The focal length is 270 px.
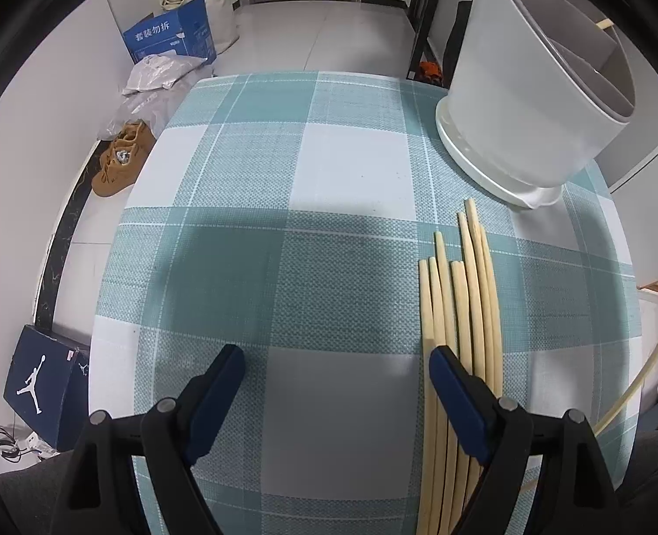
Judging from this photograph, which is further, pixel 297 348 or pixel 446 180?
pixel 446 180

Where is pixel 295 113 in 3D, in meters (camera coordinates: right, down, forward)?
(-0.024, -0.111, 0.170)

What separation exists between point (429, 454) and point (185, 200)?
0.19m

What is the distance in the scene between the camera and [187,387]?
7.5 cm

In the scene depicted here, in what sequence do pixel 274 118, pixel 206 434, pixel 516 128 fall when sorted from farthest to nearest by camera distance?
pixel 274 118, pixel 516 128, pixel 206 434

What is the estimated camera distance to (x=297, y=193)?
146 mm

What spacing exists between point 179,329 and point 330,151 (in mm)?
134

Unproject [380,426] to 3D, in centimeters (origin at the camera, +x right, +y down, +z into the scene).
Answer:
(2.3, 7.2, 10.5)

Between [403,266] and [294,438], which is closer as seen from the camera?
[294,438]

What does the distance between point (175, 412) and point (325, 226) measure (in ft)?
0.36

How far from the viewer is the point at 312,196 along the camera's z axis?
0.477 ft

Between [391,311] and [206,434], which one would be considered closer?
[206,434]

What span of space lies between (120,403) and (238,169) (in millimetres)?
155

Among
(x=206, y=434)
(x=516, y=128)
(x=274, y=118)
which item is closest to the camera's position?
(x=206, y=434)

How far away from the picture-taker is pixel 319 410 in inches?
4.24

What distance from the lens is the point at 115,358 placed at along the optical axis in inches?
4.27

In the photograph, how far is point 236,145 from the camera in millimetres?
158

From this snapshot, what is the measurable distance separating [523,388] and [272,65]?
122.1 centimetres

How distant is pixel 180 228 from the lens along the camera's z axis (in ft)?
0.45

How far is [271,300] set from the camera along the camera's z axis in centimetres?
12.5

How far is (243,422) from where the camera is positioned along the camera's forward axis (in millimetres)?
104

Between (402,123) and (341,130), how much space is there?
0.05 meters

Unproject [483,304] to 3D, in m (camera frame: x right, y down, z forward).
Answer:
(0.081, 0.019, 0.124)
